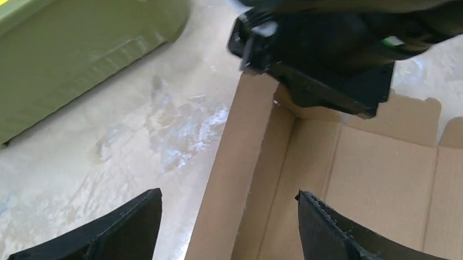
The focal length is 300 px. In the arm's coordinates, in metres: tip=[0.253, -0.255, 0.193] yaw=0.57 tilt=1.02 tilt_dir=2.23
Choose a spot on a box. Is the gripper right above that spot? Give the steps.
Box: at (77, 26)
Where the gripper would land: (245, 196)
Gap right in the image ≈ -0.137 m
Gap up in the image ≈ 0.138 m
Image right, in the arm's axes = (cos(yaw), sin(yaw)) = (cos(0.57), sin(0.57)) = (0.842, 0.540)
Image up, in the arm's axes = (-sin(yaw), cos(yaw)) = (-0.540, 0.842)
Move = gap right × image right + gap up × image up = -0.137 × (0.842, 0.540) + 0.138 × (-0.540, 0.842) = (-0.190, 0.042) m
Goal = tip + move = (0.253, -0.255) + (-0.190, 0.042) = (0.063, -0.213) m
Length of the move = √((-0.190)² + 0.042²) = 0.195 m
Lined up (within 0.02 m)? 0.195 ≥ 0.02, so no
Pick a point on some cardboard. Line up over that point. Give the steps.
Cardboard: at (380, 169)
Where the gripper would land: (245, 196)
Gap right in the image ≈ 0.125 m
Gap up in the image ≈ 0.026 m
Image right, in the arm's axes = (cos(yaw), sin(yaw)) = (cos(0.57), sin(0.57)) = (0.842, 0.540)
Image up, in the arm's axes = (-sin(yaw), cos(yaw)) = (-0.540, 0.842)
Move = gap right × image right + gap up × image up = 0.125 × (0.842, 0.540) + 0.026 × (-0.540, 0.842) = (0.091, 0.089) m
Goal = tip + move = (0.253, -0.255) + (0.091, 0.089) = (0.344, -0.166) m
Length of the move = √(0.091² + 0.089²) = 0.127 m
Lined up before moving (within 0.02 m)? 0.127 ≥ 0.02, so no
